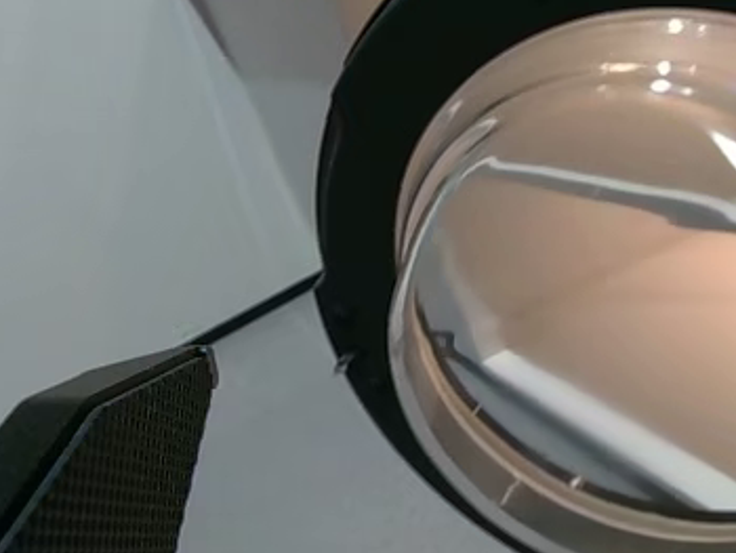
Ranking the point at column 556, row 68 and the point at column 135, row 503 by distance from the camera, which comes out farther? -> The point at column 556, row 68.
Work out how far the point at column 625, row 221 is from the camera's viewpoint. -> 35.7 cm.
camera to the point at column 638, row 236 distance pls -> 35.7 cm.
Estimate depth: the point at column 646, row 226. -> 35.2 cm.
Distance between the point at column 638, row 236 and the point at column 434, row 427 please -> 15.3 cm.
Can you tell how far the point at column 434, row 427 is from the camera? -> 43.7 cm.
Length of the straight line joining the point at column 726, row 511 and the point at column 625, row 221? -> 14.6 cm.
